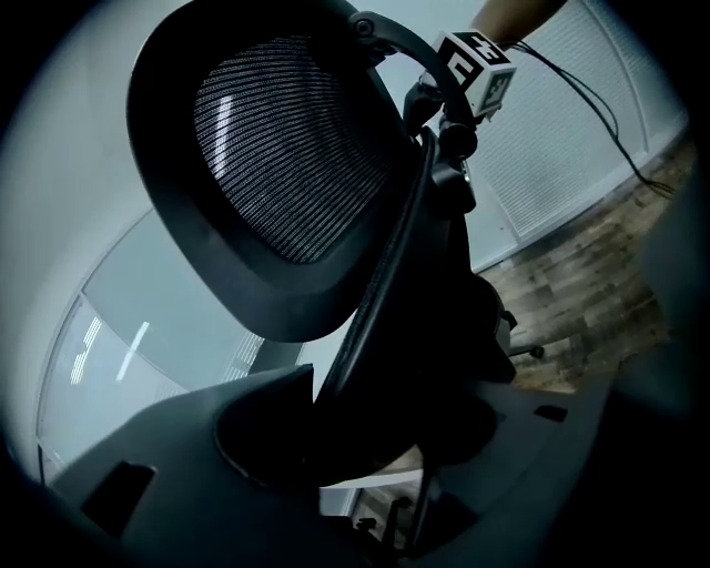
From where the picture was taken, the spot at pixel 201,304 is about 79.8 cm away.
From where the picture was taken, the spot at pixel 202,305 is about 80.0 cm away.
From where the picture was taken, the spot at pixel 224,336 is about 81.9 cm away.
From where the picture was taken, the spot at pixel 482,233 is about 81.6 cm away.
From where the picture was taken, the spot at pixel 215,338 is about 78.6 cm away.
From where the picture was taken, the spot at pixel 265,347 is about 93.0 cm away.
